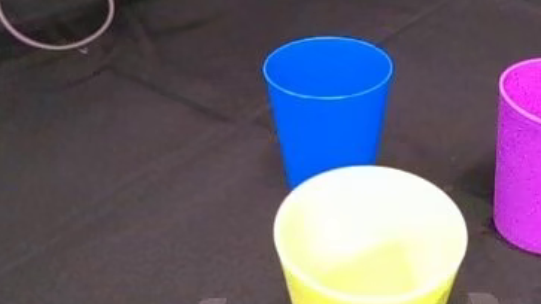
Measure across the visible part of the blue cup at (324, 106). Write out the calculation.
Physical size ≈ 5.7 cm
Edges: (273, 118), (388, 93)
Apparent size = √((388 − 273)² + (118 − 93)²) = 118 px
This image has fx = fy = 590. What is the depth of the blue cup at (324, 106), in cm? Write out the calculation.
Depth = focal length × physical size ÷ apparent size = 590 × 5.7 ÷ 118 = 28.5 cm
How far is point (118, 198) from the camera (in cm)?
33.6
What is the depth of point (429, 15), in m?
0.534
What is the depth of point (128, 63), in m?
0.472
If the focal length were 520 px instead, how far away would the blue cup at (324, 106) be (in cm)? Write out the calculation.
Depth = focal length × physical size ÷ apparent size = 520 × 5.7 ÷ 118 = 25.1 cm
